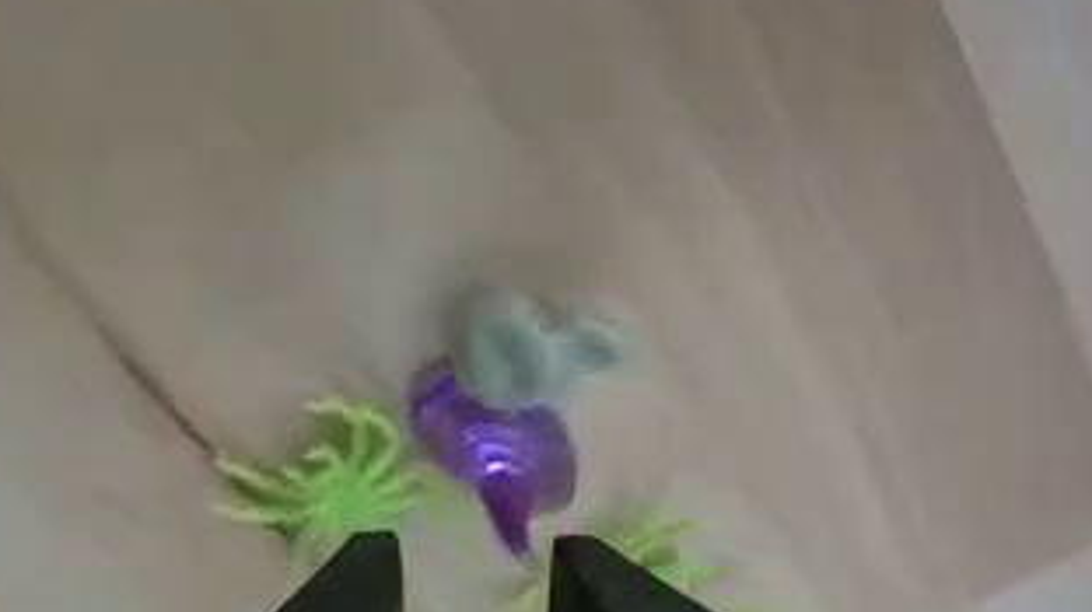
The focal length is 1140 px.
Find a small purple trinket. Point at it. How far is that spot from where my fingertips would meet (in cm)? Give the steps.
Where the fingertips would meet: at (502, 598), depth: about 10.9 cm
Small purple trinket: at (505, 449), depth: about 13.2 cm
Forward = object depth - fingertip depth = 13.2 - 10.9 = 2.3 cm
Right of the fingertips: about 0.3 cm
Down from the fingertips: about -1.3 cm
Straight-line distance = sqrt(forward^2 + right^2 + down^2) = sqrt(2.3^2 + 0.3^2 + (-1.3)^2) = 2.7 cm
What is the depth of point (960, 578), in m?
0.152
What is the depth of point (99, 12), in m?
0.111
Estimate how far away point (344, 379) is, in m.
0.133
